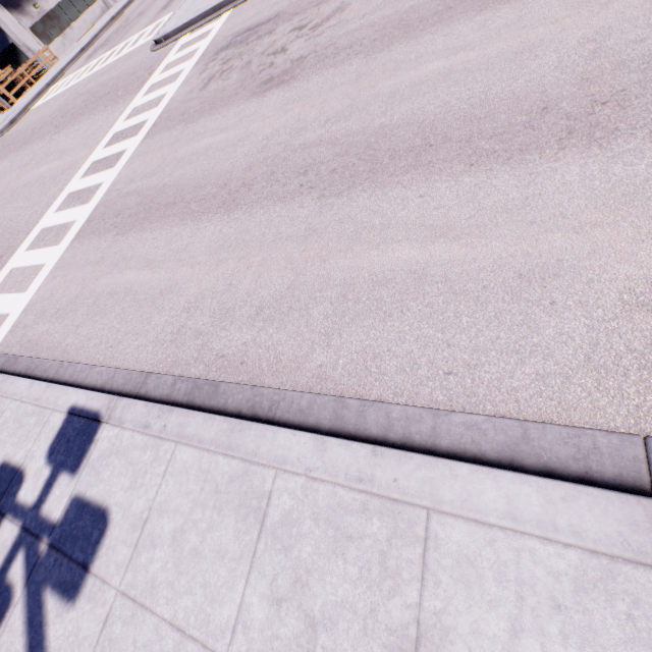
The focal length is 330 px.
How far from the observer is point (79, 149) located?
11898 mm

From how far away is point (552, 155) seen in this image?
349cm

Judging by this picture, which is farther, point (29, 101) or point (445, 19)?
point (29, 101)

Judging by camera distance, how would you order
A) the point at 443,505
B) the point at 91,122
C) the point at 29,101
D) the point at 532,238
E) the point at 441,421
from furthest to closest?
the point at 29,101
the point at 91,122
the point at 532,238
the point at 441,421
the point at 443,505

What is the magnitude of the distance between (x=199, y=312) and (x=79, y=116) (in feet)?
54.3

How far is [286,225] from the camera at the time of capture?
15.7 ft

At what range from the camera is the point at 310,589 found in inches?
89.5

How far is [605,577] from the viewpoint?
175 cm

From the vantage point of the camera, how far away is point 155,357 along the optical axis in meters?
4.57

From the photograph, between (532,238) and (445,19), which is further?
(445,19)

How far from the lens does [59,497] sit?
12.0ft

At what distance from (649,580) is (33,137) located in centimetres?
2568

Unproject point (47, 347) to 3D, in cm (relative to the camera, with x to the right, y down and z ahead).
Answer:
(-506, 40, 593)

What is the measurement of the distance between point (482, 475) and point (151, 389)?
3852mm

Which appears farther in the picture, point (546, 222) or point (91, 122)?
point (91, 122)

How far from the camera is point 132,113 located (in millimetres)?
11273

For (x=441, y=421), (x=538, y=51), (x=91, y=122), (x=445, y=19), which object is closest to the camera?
(x=441, y=421)

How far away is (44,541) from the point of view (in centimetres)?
345

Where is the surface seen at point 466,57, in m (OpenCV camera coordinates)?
(2.13, -4.09, 4.96)

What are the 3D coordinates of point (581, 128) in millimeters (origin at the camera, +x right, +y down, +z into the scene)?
(2744, -2120, 3506)

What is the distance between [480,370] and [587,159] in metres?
2.52

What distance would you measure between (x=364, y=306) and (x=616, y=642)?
2830 millimetres

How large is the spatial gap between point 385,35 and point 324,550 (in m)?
8.45
